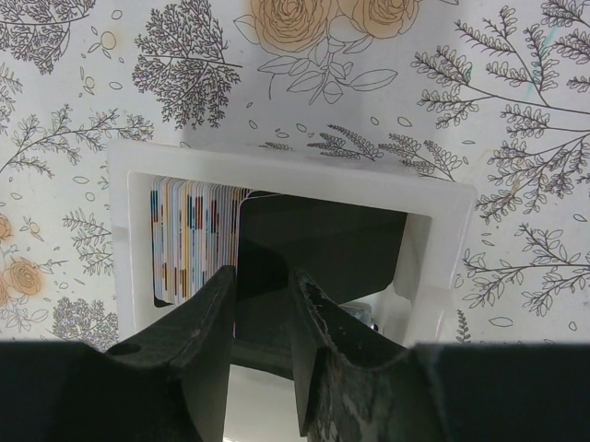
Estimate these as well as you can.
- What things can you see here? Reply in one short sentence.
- A white container holding a row of thin cards and a dark flat panel sits on a floral cloth, with dark gripper fingers in front.
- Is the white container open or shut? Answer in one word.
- Open
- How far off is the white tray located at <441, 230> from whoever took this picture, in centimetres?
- 12.6 cm
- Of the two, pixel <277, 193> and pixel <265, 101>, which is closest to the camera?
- pixel <277, 193>
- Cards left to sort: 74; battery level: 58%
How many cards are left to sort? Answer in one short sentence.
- There are 74 cards left to sort.
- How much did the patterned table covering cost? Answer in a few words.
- Can't tell from the photo.
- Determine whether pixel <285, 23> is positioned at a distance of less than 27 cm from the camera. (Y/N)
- Y
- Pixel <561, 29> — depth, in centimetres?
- 16.4 cm
